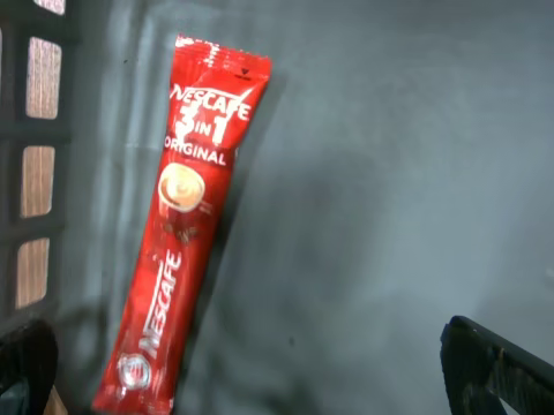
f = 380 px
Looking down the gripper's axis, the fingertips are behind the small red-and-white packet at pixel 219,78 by 3 inches.
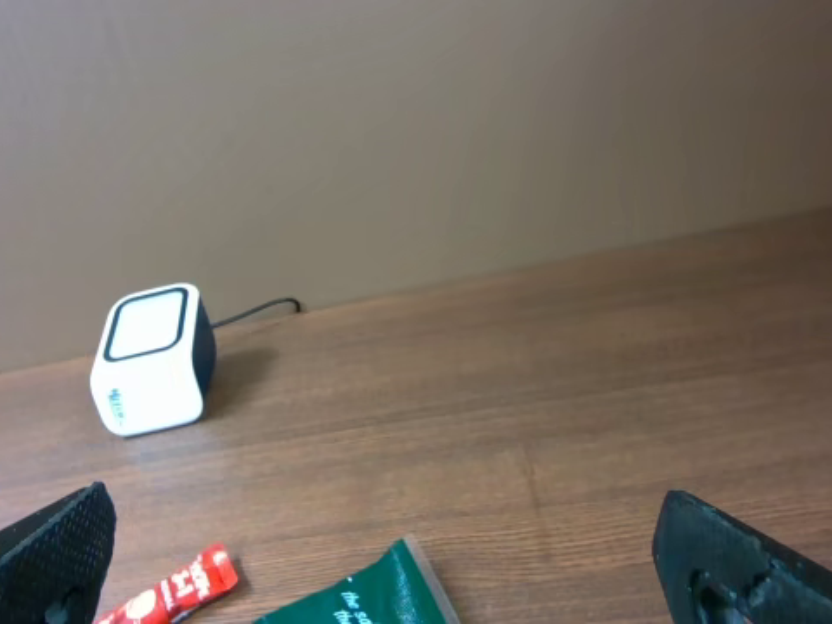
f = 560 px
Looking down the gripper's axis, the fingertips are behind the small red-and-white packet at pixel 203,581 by 6 inches.
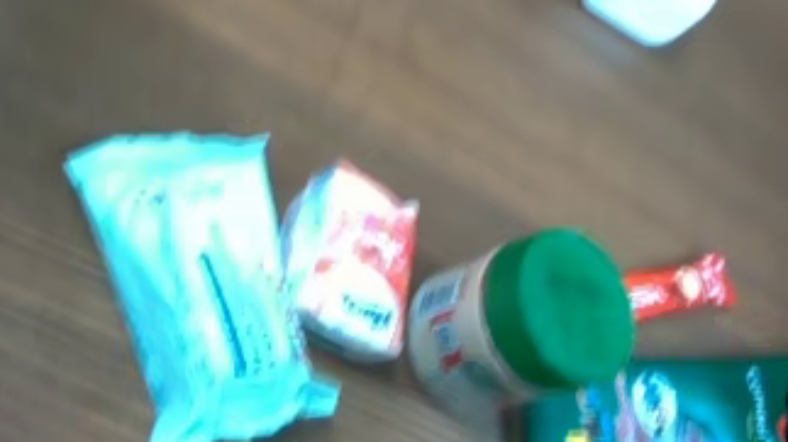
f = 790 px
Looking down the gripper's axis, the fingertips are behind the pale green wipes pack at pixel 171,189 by 8 inches.
